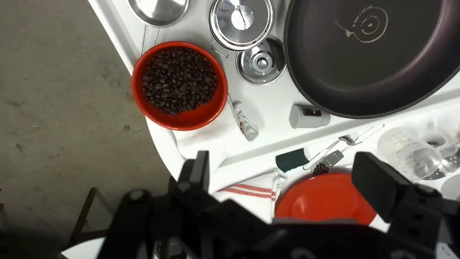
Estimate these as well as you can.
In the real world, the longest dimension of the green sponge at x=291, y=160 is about 0.064 m.
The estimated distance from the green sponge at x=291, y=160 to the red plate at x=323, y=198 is 0.155 m.
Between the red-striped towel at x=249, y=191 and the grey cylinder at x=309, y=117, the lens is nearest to the grey cylinder.
